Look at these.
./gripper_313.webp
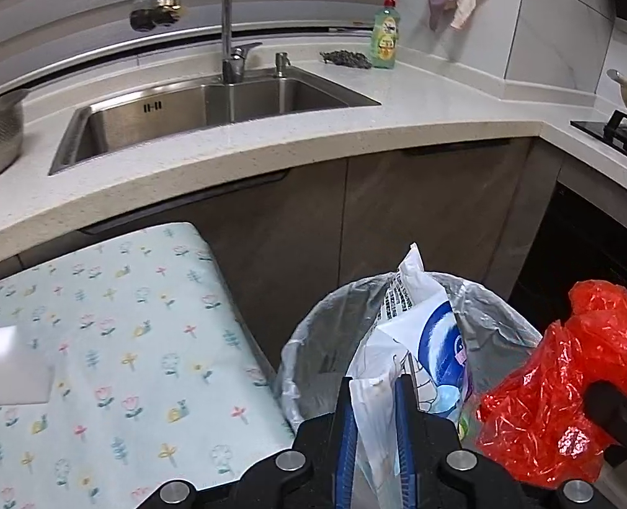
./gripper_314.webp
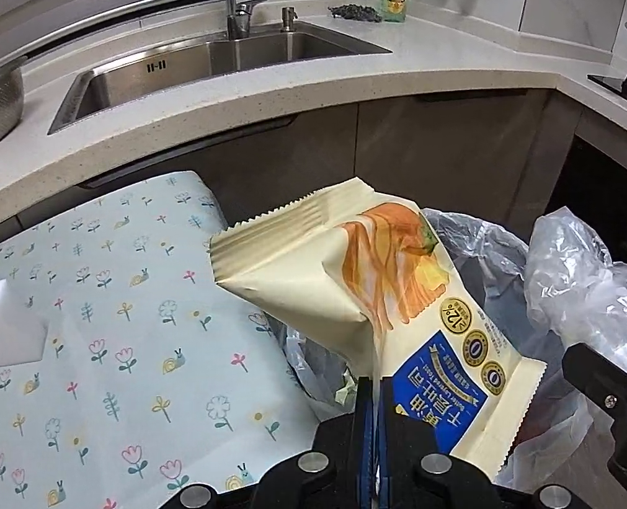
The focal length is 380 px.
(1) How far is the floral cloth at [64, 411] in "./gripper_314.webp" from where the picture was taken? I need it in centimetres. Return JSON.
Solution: {"result_cm": 22.0}
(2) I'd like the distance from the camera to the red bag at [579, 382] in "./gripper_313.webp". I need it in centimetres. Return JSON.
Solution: {"result_cm": 12.5}
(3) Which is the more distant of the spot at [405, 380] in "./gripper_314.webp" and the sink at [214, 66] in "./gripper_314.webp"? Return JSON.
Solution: {"result": "sink at [214, 66] in \"./gripper_314.webp\""}
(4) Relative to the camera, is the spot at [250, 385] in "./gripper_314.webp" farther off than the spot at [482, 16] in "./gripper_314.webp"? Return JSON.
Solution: {"result": false}
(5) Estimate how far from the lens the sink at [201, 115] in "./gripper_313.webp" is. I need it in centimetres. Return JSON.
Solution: {"result_cm": 87.5}
